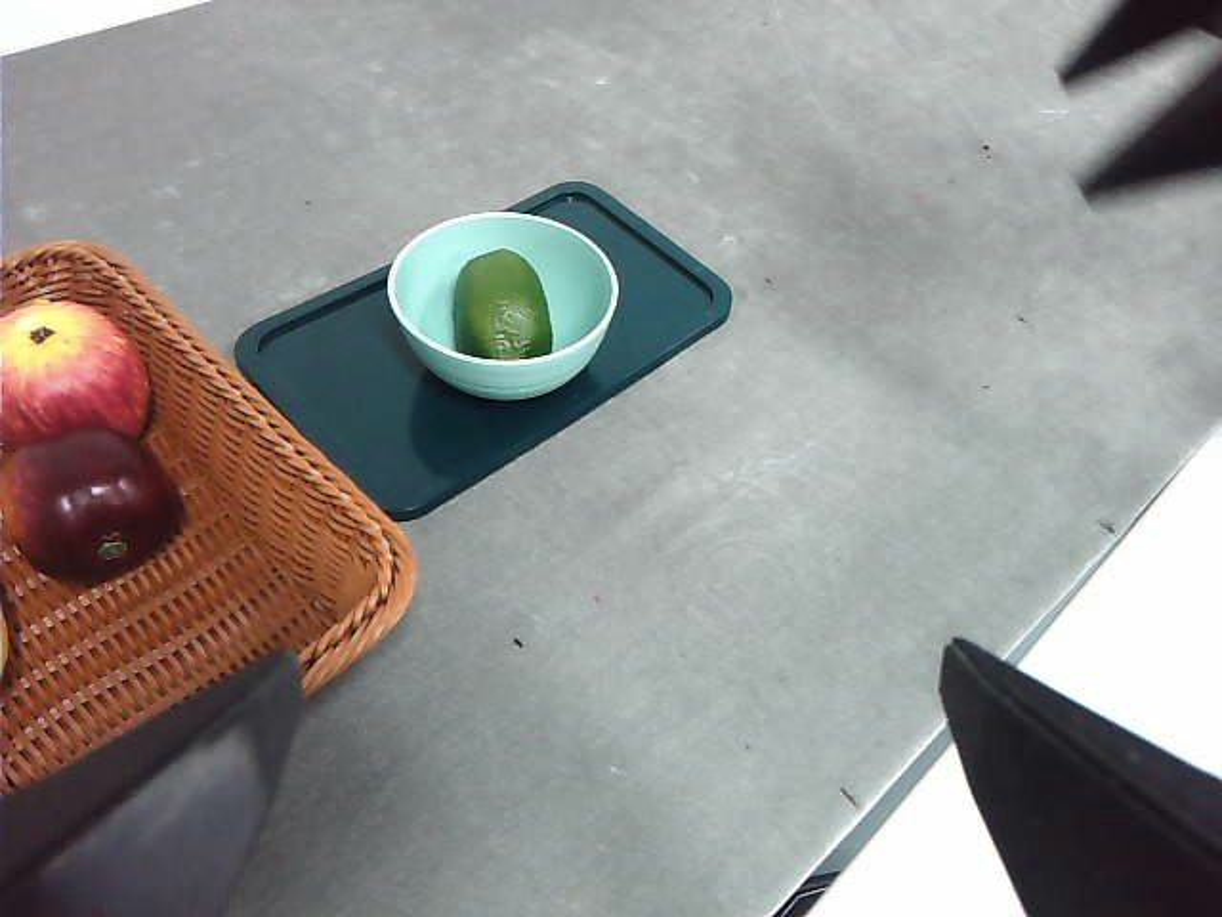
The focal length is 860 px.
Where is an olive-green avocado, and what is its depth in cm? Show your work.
Pixel: (501, 308)
Edges: (453, 304), (547, 304)
Span in the image = 547 - 453 = 94 px
Real span ≈ 5.1 cm
Depth = focal length · real span / span in the image = 860 · 5.1 / 94 = 46.7 cm
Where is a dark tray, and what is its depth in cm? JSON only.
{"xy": [346, 383], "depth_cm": 48.1}
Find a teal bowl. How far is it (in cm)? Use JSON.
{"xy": [575, 342], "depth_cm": 44.6}
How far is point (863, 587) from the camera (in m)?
0.431
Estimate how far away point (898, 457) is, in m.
0.483
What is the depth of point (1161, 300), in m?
0.584
